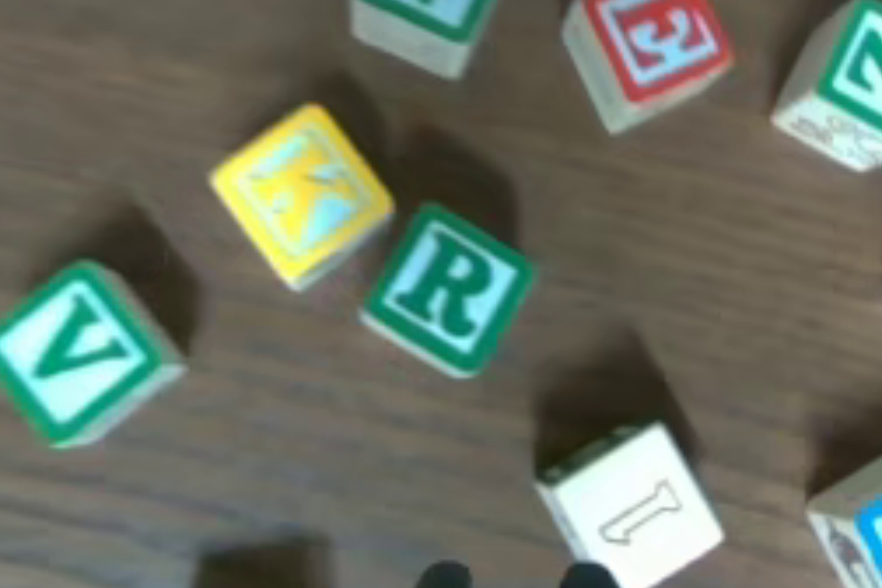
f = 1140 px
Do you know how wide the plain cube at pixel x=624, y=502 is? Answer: ~3.2 cm
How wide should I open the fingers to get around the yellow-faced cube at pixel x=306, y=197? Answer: ~3.0 cm
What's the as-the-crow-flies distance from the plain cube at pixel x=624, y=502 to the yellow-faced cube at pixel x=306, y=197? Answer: ~9.9 cm
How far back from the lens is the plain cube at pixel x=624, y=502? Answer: ~25.5 cm
